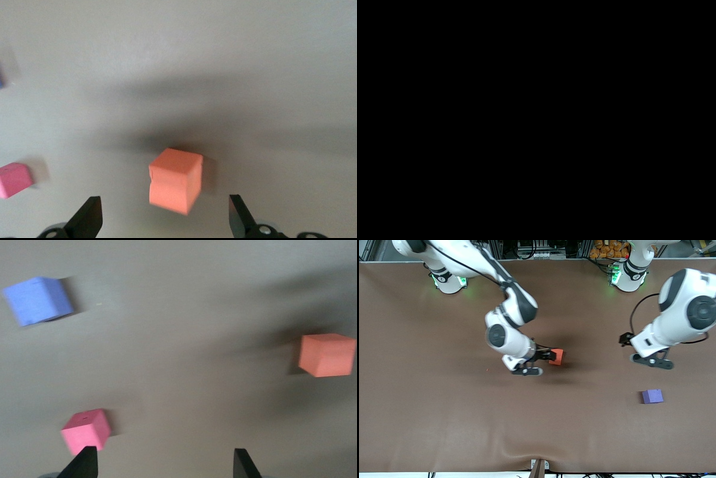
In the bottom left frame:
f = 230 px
Looking down the gripper's axis, the fingertips are behind the pink cube at (86, 429) by 25 centimetres.
The side-to-side move that centers the gripper on the pink cube at (86, 429) is 16 centimetres left.
